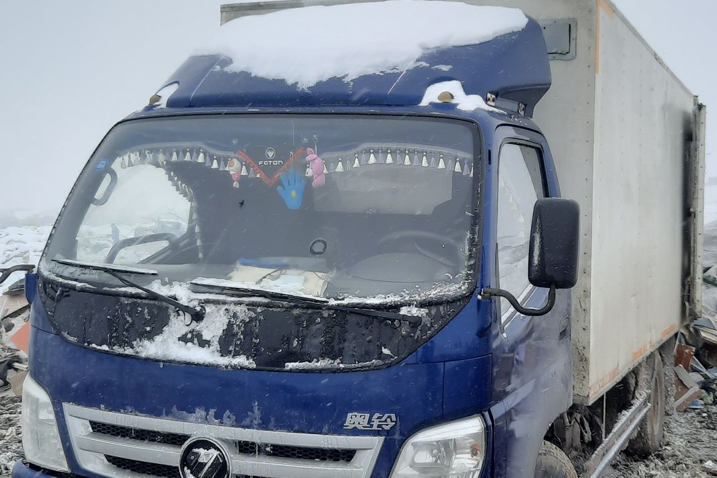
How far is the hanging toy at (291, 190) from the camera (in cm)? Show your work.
Opposite edges: (291, 166), (291, 209)
True size ≈ 16.9 cm
Apparent size = 209 - 166 = 43 px
Focal length ≈ 860 px
Distance from the camera = focal length * true size / apparent size = 860 * 16.9 / 43 = 338.0 cm
